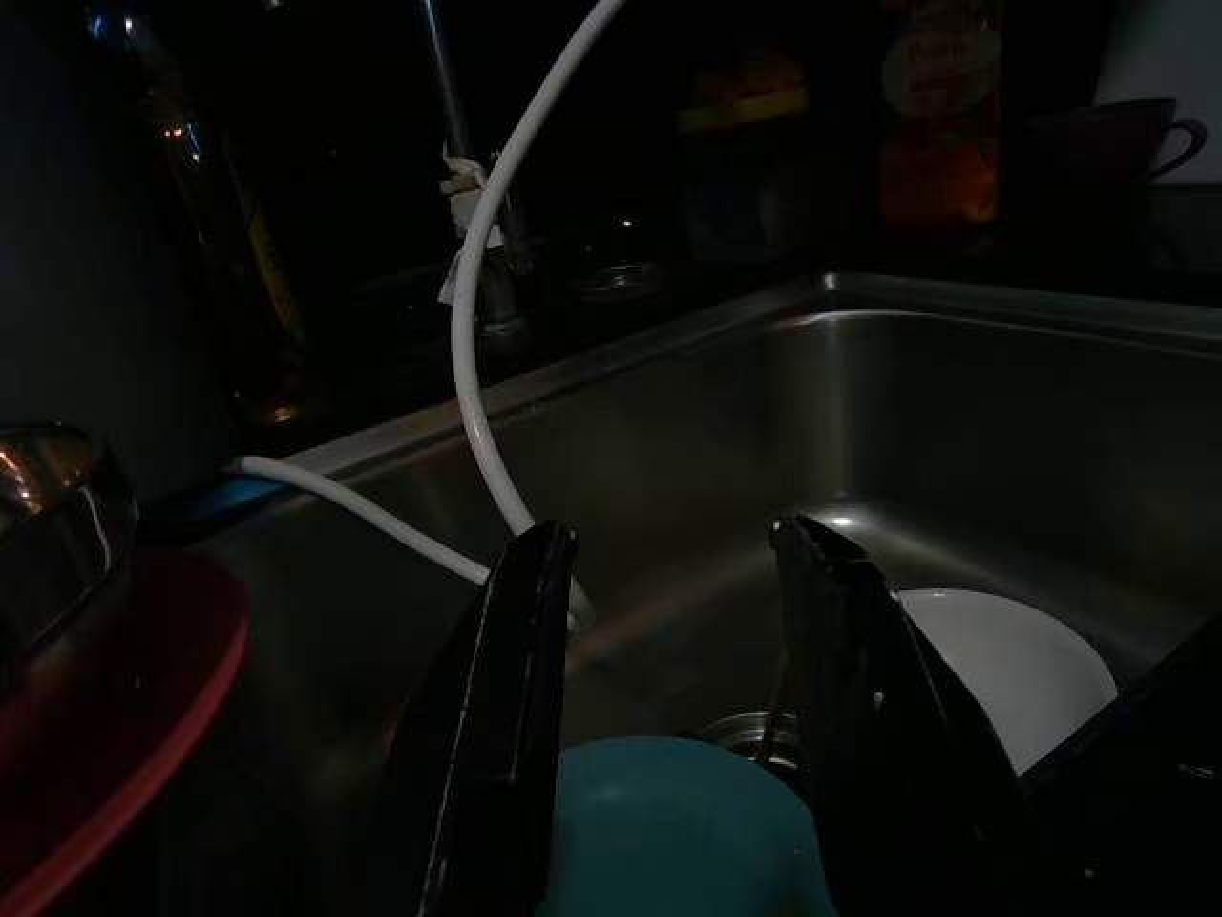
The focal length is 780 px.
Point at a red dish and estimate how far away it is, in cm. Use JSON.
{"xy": [159, 705], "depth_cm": 19.9}
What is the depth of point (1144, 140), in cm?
54.7
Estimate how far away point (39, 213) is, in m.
0.316
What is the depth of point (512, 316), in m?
0.524
